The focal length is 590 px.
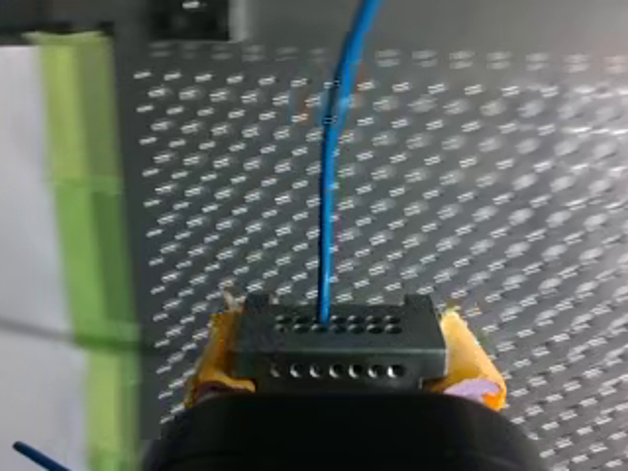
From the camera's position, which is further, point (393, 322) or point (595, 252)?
point (595, 252)

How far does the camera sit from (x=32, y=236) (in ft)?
1.376

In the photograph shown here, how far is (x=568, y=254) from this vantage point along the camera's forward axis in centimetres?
33.7

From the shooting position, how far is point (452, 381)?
10.9 cm

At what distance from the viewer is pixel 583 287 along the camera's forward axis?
1.113ft

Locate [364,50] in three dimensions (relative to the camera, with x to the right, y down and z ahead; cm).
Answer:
(2.8, -10.5, 33.7)

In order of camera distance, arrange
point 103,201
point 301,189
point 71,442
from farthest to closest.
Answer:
point 71,442 → point 103,201 → point 301,189

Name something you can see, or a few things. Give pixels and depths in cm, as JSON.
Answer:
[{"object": "black connector", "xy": [342, 348], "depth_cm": 10.7}]

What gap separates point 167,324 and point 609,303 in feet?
0.927

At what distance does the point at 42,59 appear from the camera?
15.17 inches

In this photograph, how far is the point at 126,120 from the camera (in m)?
0.381

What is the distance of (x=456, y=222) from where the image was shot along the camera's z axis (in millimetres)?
348

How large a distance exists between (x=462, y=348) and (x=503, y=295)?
250 mm

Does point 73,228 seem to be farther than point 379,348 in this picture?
Yes

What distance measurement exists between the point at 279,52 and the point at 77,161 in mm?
155

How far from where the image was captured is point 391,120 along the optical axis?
0.343 meters

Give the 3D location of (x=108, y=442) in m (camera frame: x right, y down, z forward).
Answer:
(-0.155, 0.157, 0.448)

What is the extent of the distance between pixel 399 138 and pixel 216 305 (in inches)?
6.45
